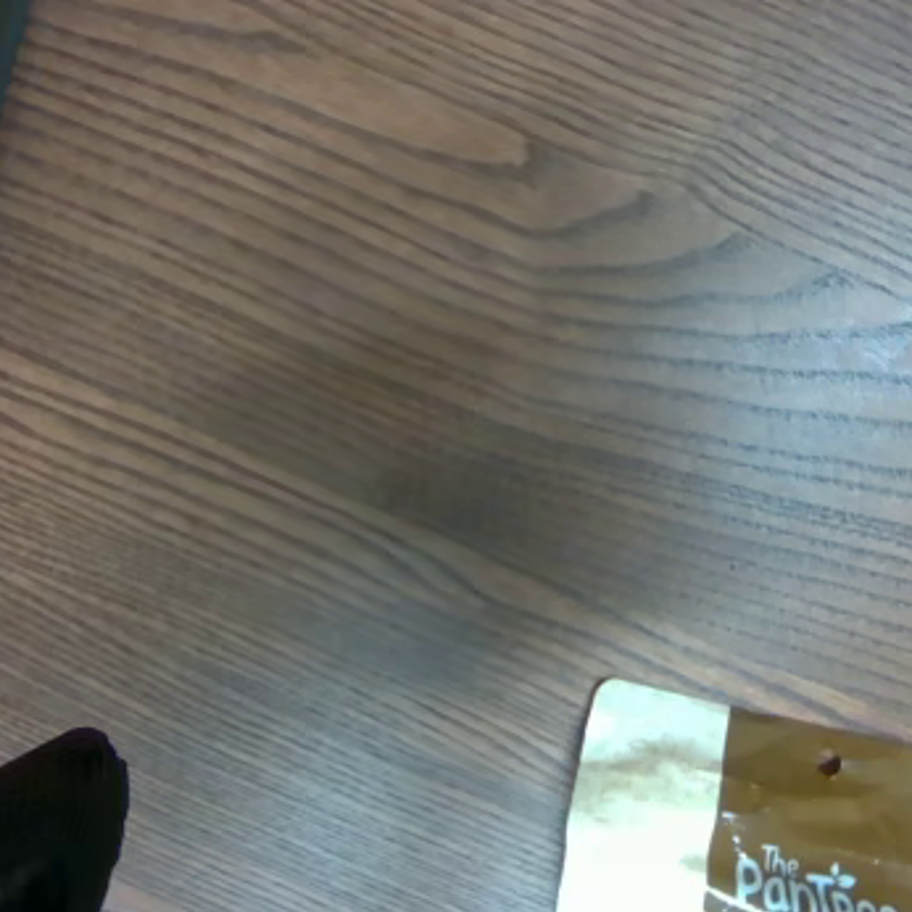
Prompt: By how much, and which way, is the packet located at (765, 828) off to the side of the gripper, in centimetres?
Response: 6.8 centimetres right, approximately.

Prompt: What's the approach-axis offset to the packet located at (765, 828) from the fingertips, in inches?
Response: 5.2 inches or so.

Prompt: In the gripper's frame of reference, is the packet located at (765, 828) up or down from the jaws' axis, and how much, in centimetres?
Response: Move the gripper 15.7 centimetres down.

